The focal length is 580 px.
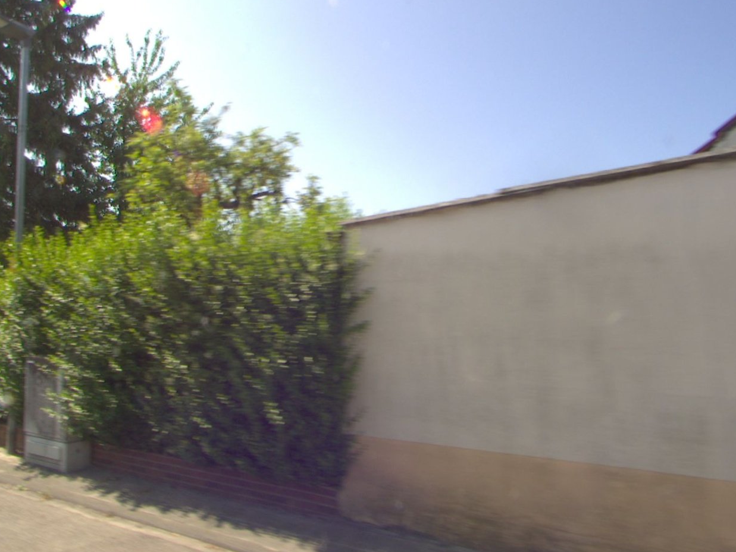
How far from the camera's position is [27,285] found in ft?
20.7

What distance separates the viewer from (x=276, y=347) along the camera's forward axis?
15.5ft

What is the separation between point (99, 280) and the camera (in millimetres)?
5706

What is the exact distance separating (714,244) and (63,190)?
2204 cm

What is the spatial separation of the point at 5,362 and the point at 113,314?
205cm

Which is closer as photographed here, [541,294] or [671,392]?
[671,392]

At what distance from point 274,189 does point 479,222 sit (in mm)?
4028

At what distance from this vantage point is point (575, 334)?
3.93m

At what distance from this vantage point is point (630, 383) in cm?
377

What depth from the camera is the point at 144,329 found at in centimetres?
537

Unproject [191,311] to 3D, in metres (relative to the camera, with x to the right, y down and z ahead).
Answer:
(-1.57, 0.30, 5.03)

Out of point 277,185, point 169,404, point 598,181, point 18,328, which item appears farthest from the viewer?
point 277,185

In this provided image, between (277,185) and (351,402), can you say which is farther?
(277,185)

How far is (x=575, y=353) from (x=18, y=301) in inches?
233

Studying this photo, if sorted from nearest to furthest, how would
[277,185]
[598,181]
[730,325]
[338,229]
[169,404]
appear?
[730,325] → [598,181] → [338,229] → [169,404] → [277,185]

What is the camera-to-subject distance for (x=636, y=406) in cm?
375

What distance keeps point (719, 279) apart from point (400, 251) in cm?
199

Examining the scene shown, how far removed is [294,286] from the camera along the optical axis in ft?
15.5

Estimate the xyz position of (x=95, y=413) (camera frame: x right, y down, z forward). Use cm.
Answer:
(-286, 139, 578)

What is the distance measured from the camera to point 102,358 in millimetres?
5482

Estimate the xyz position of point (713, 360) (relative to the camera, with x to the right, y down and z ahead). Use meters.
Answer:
(1.96, 0.47, 3.60)

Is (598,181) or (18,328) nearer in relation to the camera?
(598,181)

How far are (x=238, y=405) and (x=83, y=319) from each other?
2.12 m
